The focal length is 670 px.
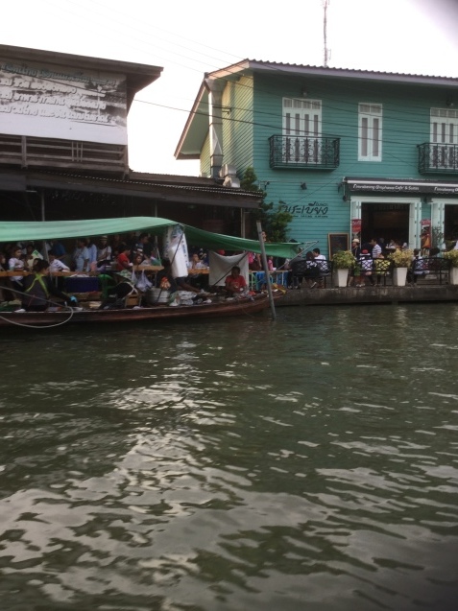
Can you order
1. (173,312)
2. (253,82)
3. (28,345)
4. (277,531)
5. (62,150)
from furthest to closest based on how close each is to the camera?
(253,82)
(62,150)
(173,312)
(28,345)
(277,531)

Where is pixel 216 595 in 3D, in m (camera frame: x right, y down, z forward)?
(-0.07, 1.55, 3.56)

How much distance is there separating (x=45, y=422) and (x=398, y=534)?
392cm

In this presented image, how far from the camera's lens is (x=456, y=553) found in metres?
3.96

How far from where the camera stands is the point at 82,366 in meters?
9.77

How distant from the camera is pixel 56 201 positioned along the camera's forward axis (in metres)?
19.4

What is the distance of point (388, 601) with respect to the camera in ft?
11.4

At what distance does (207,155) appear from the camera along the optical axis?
95.0 feet

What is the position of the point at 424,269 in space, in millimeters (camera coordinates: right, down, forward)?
(5815, -1083, 19781)

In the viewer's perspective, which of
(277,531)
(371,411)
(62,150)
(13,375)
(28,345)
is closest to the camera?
(277,531)

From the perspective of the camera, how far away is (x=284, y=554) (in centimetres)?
397

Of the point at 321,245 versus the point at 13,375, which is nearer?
the point at 13,375

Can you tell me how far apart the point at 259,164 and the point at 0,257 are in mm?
10601

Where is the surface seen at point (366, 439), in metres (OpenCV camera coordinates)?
(1.26, 1.24, 6.14)

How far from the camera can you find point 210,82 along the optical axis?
78.8ft

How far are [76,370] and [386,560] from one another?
6413mm

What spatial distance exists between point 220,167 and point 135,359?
1509 cm

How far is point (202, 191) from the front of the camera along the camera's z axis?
18.0 metres

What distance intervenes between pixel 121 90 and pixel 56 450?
14682mm

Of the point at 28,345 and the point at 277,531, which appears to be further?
the point at 28,345

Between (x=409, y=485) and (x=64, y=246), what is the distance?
16002 mm

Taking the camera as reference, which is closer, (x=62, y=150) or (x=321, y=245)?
(x=62, y=150)

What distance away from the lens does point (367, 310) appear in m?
17.5
